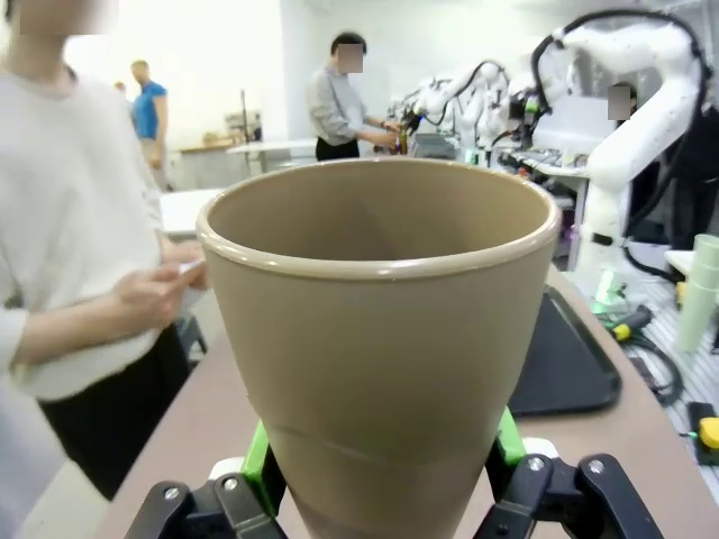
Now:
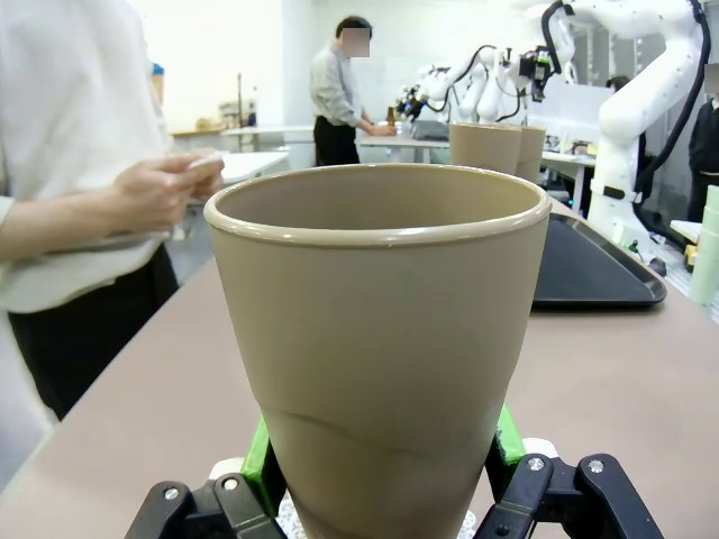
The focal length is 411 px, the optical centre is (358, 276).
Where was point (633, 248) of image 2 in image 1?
[620, 292]
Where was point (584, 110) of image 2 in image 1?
[588, 123]
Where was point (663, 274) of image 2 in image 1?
[646, 322]
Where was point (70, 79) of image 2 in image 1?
[60, 193]
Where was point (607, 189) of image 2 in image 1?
[595, 235]
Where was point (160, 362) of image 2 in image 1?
[168, 473]
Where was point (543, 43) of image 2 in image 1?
[532, 84]
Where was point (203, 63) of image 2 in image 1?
[207, 78]
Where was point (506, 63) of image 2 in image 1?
[496, 105]
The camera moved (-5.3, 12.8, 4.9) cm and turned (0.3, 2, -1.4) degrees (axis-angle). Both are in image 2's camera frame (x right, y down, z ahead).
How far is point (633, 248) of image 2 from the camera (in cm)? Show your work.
Match in image 1: (620, 292)
Lens distortion: too large to triangulate
Depth: about 82.7 cm
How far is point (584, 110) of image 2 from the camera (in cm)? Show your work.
Match in image 1: (588, 123)
Lens distortion: too large to triangulate
Depth: about 202.5 cm
